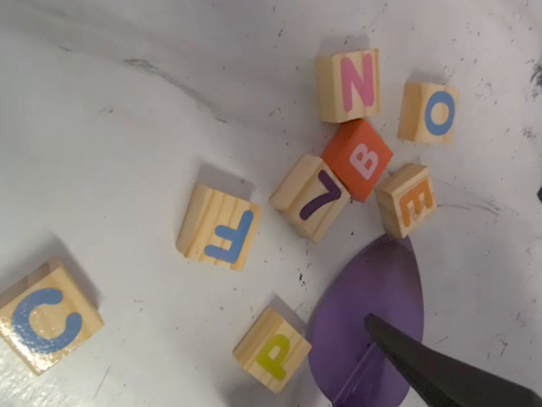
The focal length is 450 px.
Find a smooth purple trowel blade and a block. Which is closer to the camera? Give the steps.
Smooth purple trowel blade: at (378, 283), depth ≈ 25.5 cm
Block: at (41, 313), depth ≈ 16.7 cm
Compare the depths: 16.7 < 25.5
Closer to the camera: block
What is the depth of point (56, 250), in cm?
17.8
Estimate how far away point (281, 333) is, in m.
0.226
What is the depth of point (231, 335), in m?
0.228
